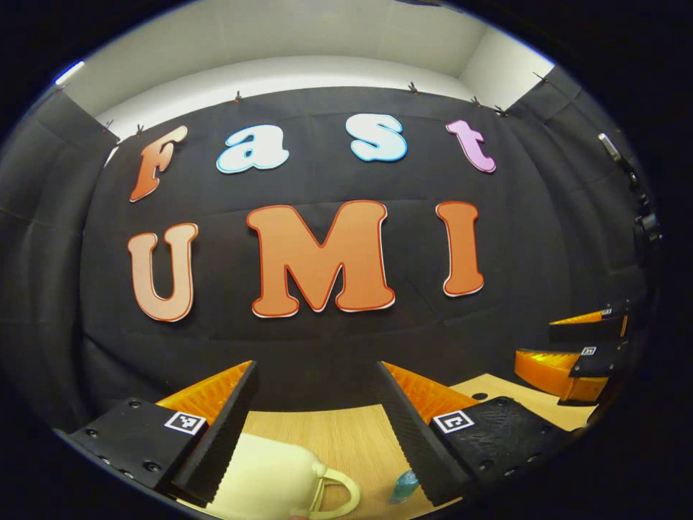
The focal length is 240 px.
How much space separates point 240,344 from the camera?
0.580 meters

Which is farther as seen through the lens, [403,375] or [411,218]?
[411,218]

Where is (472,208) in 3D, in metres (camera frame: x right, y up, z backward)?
(0.447, 0.202, -0.709)

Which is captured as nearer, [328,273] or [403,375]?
[403,375]

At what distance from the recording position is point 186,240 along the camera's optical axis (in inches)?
22.42

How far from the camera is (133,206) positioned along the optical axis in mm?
558

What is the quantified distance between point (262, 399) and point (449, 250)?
0.806 meters

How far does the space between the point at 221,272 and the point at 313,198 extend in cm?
35.9

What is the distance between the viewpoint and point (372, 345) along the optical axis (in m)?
0.639

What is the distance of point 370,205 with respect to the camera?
2.138ft

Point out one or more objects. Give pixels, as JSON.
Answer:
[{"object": "small blue-green bottle", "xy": [402, 488]}, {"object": "small cream suitcase", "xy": [273, 481]}, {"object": "wooden table", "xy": [345, 440]}]

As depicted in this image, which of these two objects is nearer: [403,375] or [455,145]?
[403,375]

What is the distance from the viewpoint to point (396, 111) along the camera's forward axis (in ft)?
2.332

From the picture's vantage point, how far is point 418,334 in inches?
25.80

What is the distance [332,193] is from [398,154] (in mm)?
283

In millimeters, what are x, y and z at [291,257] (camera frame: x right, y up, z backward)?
(-147, 8, -614)

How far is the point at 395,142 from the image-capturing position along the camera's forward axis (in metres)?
0.688

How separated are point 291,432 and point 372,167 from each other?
0.962 m
